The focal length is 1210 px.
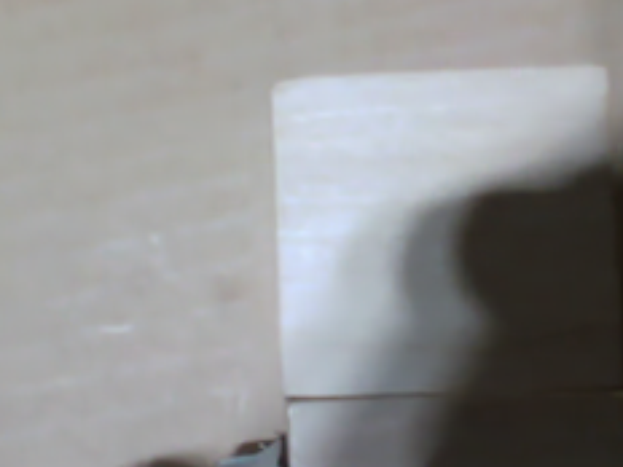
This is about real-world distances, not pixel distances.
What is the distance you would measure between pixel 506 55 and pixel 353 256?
0.228ft

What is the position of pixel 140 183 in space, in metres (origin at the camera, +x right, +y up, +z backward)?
(-0.033, 0.010, -0.231)

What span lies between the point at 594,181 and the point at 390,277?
3.2 centimetres

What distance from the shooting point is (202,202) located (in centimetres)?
23.1

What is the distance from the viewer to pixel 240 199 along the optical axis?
9.07 inches

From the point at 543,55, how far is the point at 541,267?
6.5 centimetres

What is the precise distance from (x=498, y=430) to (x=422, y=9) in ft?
0.29

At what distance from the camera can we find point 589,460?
17.9 cm

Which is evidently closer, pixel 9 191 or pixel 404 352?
pixel 404 352

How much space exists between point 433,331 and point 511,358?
1.2 cm

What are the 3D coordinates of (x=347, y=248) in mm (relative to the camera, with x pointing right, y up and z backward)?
(5, -2, -181)

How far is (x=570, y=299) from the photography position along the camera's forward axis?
179 mm

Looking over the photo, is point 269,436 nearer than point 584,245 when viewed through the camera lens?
No

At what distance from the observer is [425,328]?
181mm

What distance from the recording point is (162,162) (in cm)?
23.1

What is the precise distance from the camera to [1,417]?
229mm

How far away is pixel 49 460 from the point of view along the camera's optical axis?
228mm

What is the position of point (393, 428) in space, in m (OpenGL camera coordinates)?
(0.012, -0.029, -0.180)

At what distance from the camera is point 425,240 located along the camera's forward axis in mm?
180

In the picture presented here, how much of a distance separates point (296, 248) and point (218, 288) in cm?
5.1
